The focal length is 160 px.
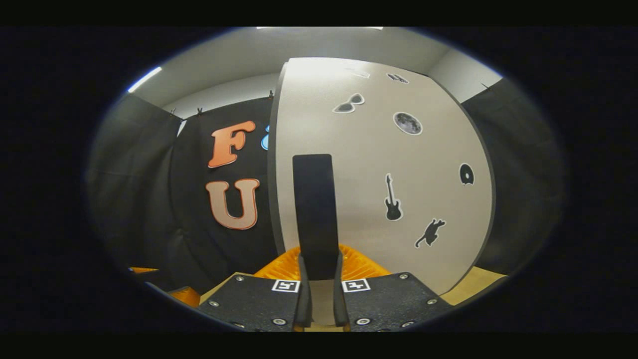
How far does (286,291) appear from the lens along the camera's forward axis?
6.0 cm

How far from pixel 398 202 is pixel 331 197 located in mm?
85

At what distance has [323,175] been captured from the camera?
0.428ft

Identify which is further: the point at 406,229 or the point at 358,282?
the point at 406,229

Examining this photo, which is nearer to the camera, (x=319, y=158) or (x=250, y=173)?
(x=319, y=158)

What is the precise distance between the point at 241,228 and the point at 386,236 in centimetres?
62.6

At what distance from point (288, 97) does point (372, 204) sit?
197 mm

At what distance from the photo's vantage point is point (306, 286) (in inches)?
2.81

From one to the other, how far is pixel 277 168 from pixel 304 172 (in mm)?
55

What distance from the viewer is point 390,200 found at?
0.528 feet

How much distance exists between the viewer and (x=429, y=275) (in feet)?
0.469

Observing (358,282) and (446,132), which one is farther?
(446,132)

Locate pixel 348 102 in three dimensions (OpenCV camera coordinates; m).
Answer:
(0.039, -0.125, 0.189)

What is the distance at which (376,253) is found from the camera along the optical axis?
0.497ft

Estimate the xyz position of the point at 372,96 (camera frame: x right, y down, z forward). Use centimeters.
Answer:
(7.6, -14.3, 19.0)

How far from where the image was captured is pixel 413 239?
152 mm

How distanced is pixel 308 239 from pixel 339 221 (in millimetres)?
46

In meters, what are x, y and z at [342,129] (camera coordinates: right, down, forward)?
(0.027, -0.074, 0.179)

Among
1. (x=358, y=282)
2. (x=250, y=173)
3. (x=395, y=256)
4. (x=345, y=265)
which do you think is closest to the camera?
(x=358, y=282)

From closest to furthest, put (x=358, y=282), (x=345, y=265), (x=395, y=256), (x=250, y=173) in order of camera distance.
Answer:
(x=358, y=282)
(x=345, y=265)
(x=395, y=256)
(x=250, y=173)

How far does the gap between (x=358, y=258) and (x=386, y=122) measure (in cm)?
17.9

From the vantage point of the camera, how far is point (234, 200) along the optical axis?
0.616m

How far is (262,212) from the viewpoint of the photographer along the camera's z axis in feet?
2.060
